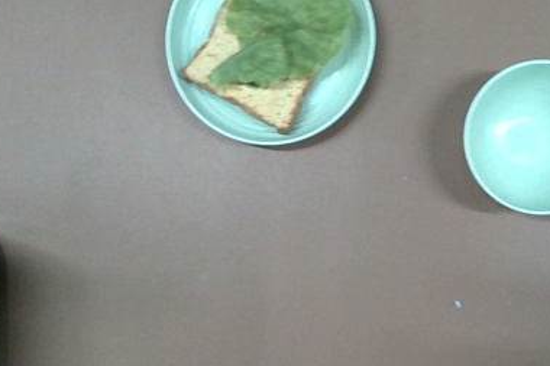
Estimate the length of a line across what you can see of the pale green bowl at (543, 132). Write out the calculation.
Real span ≈ 13.5 cm
Edges: (542, 61), (542, 213)
Apparent span = 213 − 61 = 152 px
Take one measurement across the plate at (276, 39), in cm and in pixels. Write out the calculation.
Real span ≈ 20.0 cm
Edges: (165, 39), (375, 39)
Apparent span = 375 − 165 = 210 px
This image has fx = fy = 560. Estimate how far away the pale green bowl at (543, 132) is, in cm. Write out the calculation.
Depth = focal length × real span ÷ apparent span = 560 × 13.5 ÷ 152 = 49.7 cm
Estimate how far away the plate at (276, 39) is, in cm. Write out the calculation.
Depth = focal length × real span ÷ apparent span = 560 × 20.0 ÷ 210 = 53.3 cm
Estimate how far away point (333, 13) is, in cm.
52.2
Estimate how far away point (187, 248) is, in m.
0.566
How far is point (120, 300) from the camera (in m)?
0.572
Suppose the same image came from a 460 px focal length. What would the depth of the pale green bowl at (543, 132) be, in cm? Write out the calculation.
Depth = focal length × real span ÷ apparent span = 460 × 13.5 ÷ 152 = 40.9 cm
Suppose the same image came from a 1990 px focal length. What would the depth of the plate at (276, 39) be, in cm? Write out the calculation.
Depth = focal length × real span ÷ apparent span = 1990 × 20.0 ÷ 210 = 189.5 cm
